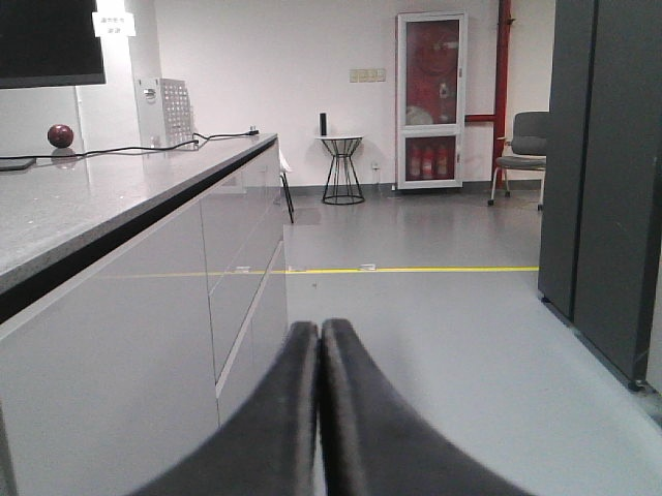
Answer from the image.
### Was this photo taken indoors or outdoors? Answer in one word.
Indoors

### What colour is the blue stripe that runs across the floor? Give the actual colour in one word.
Yellow

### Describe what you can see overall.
A long counter with pale panels runs along the left, with a dark red ball and a black cable on top and part of a screen above it. At the back there is a small round table, a red and white cabinet with fire extinguishers in its lower part, and a grey chair near a red pipe. Tall dark cabinets stand on the right, and a blurry dark gripper part pokes up from the bottom edge.

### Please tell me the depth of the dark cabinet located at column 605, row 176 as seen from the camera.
192 cm or so.

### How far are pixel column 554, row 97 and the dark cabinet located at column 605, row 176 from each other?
Roughly 58 cm.

